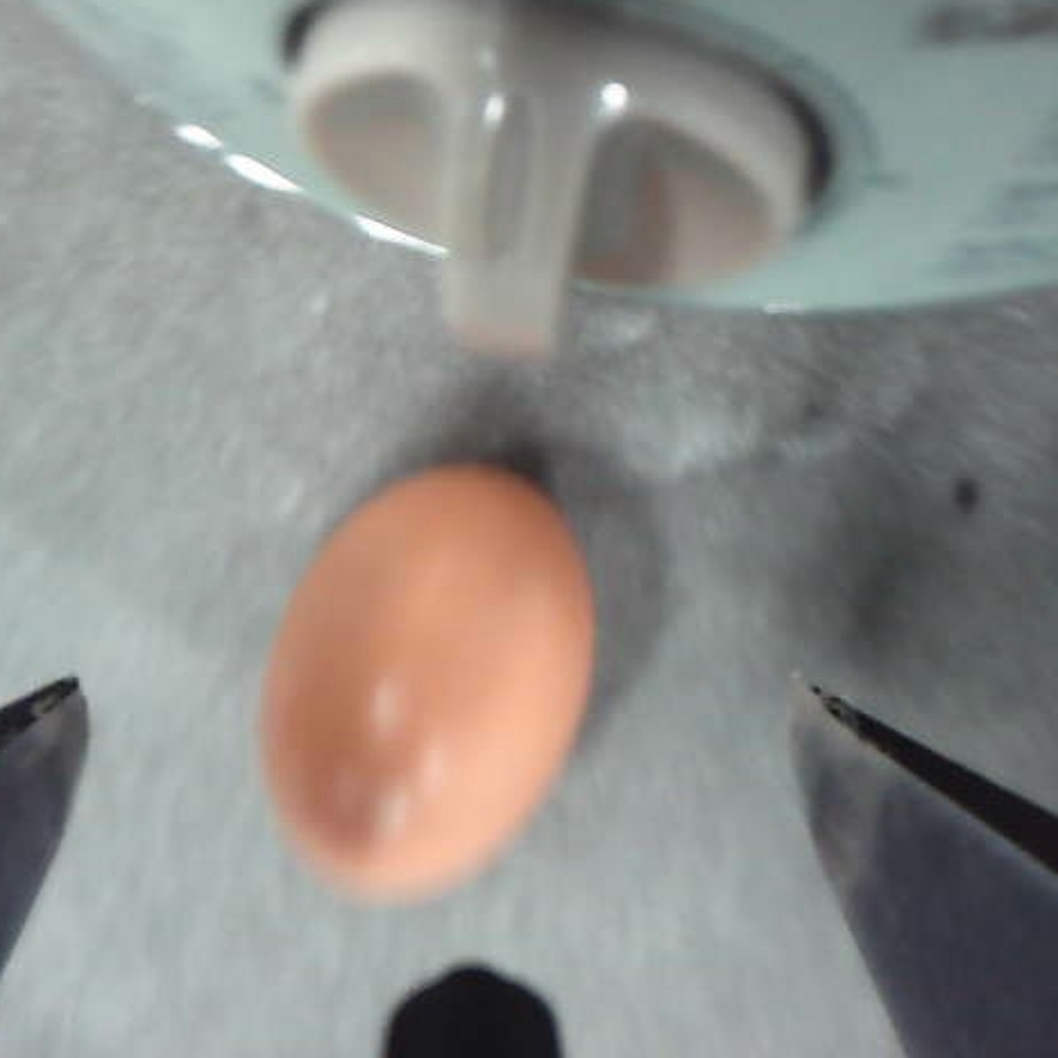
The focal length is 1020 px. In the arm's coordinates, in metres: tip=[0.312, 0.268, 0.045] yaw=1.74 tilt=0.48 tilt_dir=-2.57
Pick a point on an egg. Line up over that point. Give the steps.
Egg: pixel (431, 680)
Where the gripper would land: (458, 708)
Gap right in the image ≈ -0.002 m
Gap up in the image ≈ 0.004 m
Image right, in the arm's axes = (cos(yaw), sin(yaw)) = (cos(1.74), sin(1.74)) = (-0.168, 0.986)
Image up, in the arm's axes = (-sin(yaw), cos(yaw)) = (-0.986, -0.168)
Move = gap right · image right + gap up · image up = -0.002 · (-0.168, 0.986) + 0.004 · (-0.986, -0.168) = (-0.004, -0.003) m
New position = tip + move = (0.312, 0.268) + (-0.004, -0.003) = (0.308, 0.265) m
Length of the move = √((-0.004)² + (-0.003)²) = 0.005 m
Lined up before moving (within 0.02 m)? 0.005 < 0.02, so yes
